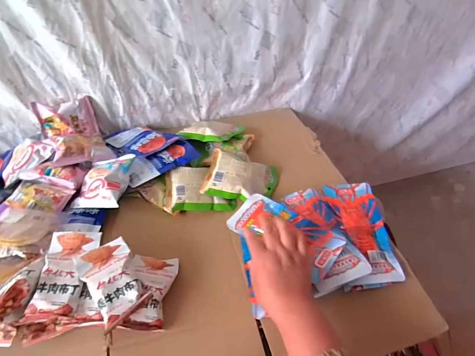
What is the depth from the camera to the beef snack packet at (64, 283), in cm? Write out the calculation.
Edges: (101, 232), (17, 324)
Real span across the view ≈ 19.2 cm
Span in pixels = √((101 − 17)² + (324 − 232)²) = 125 px
Focal length ≈ 290 px
Distance = focal length × real span ÷ span in pixels = 290 × 19.2 ÷ 125 = 44.5 cm
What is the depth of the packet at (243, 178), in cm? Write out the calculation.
Edges: (208, 170), (272, 192)
Real span across the view ≈ 14.5 cm
Span in pixels = √((272 − 208)² + (192 − 170)²) = 68 px
Distance = focal length × real span ÷ span in pixels = 290 × 14.5 ÷ 68 = 61.8 cm
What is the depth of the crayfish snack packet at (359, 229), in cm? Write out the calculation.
Edges: (351, 184), (374, 287)
Real span across the view ≈ 19.6 cm
Span in pixels = √((374 − 351)² + (287 − 184)²) = 106 px
Distance = focal length × real span ÷ span in pixels = 290 × 19.6 ÷ 106 = 53.6 cm
